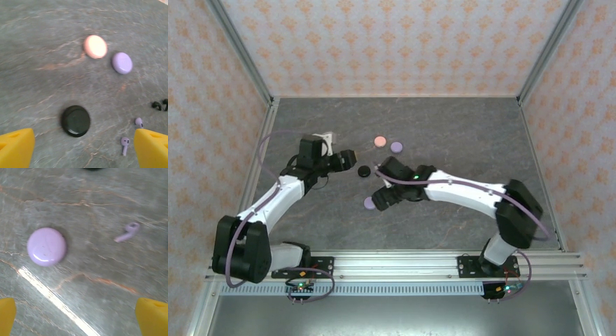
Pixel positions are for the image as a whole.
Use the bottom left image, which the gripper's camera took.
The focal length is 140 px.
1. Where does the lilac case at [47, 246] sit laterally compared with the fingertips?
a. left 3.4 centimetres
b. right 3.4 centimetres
a
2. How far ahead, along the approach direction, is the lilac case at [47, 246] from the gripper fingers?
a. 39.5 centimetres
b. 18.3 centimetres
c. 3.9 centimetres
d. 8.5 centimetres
d
